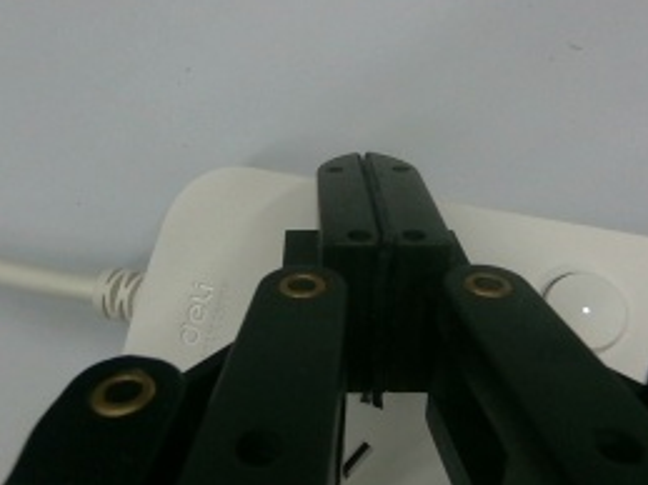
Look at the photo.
- Looking at this photo, is the white plastic power strip near (223, 256) or the point at (286, 333) farther from where the picture was taken?
- the white plastic power strip near (223, 256)
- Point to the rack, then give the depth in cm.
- This photo doesn't show any rack.
